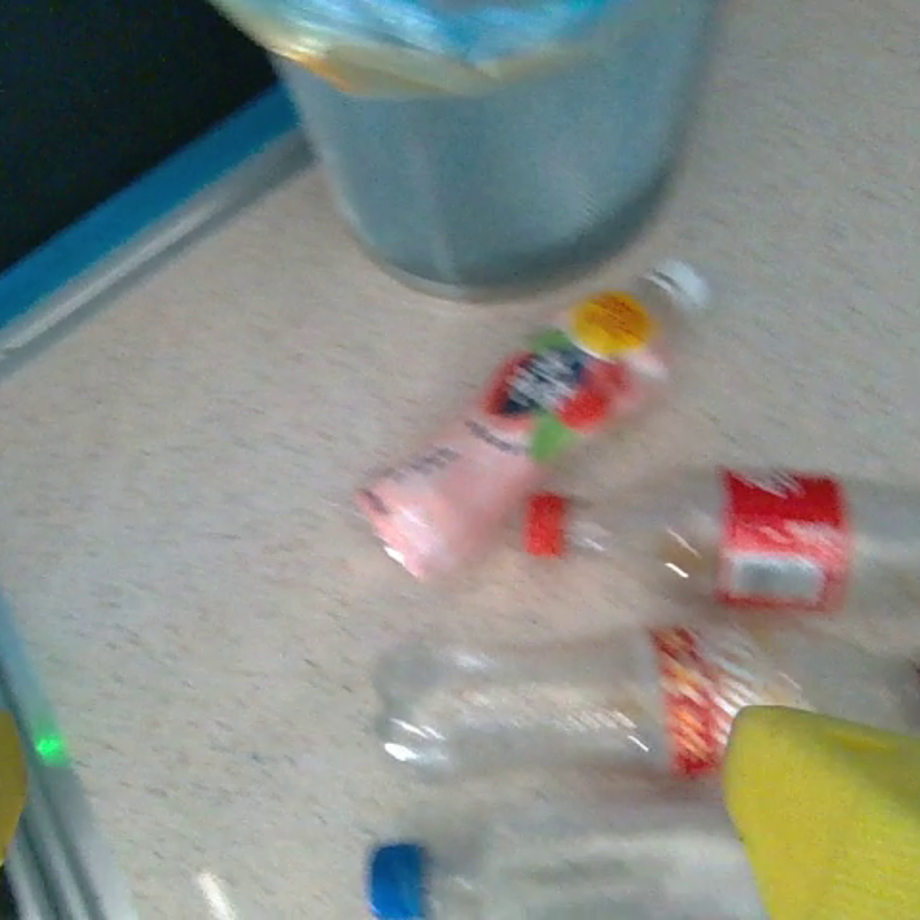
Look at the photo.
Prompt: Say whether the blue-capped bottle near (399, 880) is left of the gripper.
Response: Nope

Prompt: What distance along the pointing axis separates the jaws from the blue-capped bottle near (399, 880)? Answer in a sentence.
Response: Along the gripper's pointing direction, the blue-capped bottle near (399, 880) lies ahead of the fingertips by 0.128 meters.

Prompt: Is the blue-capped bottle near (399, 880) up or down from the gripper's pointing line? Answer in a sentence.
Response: To aim directly at the blue-capped bottle near (399, 880), the end effector must shift, in its own frame, down.

